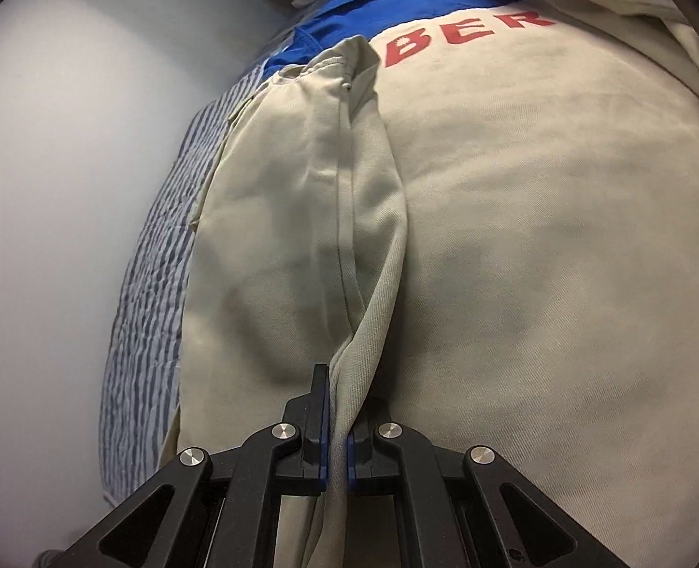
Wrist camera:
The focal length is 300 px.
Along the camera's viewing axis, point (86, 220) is 35.6 centimetres out.
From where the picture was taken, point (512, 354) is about 7.5 centimetres away.
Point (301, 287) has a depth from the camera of 11.1 centimetres.
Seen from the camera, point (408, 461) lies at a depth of 6.0 centimetres.
